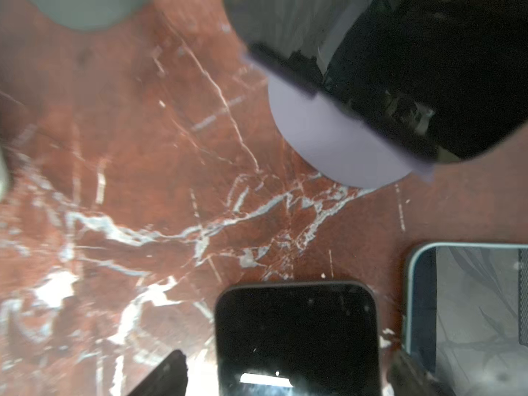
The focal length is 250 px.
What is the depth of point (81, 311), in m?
0.122
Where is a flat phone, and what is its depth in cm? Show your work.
Location: (296, 323)
Opposite edges: (217, 364), (379, 359)
Size in the image = sqrt((379 - 217)**2 + (364 - 359)**2) = 162 px
True size ~ 7.1 cm
Distance from the camera = focal length * true size / size in the image = 250 * 7.1 / 162 = 11.0 cm
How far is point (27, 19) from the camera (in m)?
0.121
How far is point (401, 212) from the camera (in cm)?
11.4
